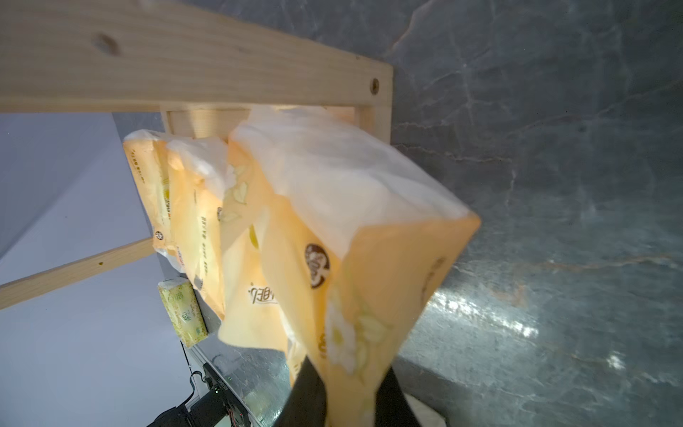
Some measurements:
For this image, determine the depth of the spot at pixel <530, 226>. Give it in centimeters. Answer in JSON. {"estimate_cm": 11}
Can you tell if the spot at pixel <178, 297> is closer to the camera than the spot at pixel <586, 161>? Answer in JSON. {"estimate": false}
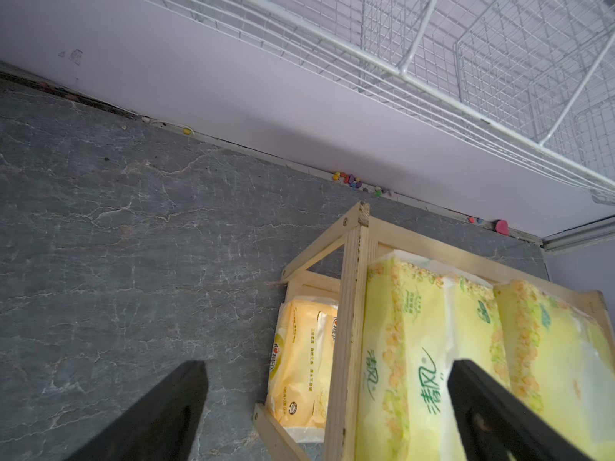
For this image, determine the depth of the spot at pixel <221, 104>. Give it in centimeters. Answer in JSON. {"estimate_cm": 38}
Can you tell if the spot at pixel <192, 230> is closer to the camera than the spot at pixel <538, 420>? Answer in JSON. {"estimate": false}
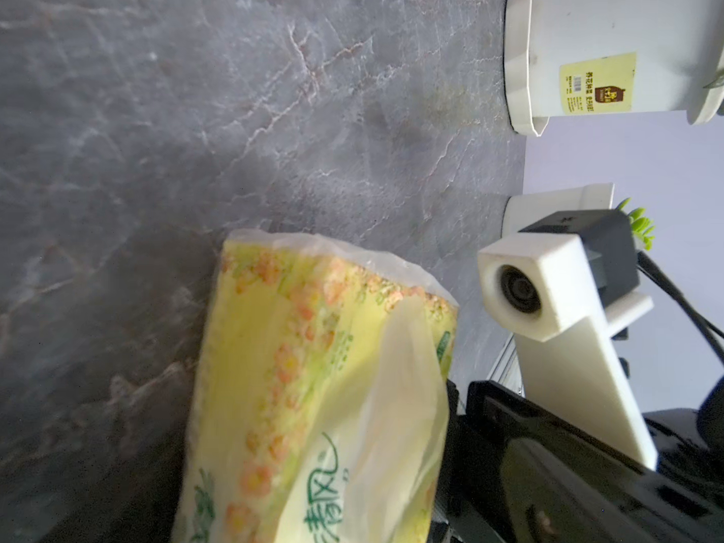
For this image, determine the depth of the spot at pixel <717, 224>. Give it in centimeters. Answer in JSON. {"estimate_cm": 43}
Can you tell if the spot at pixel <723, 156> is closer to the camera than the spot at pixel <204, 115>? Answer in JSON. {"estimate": false}
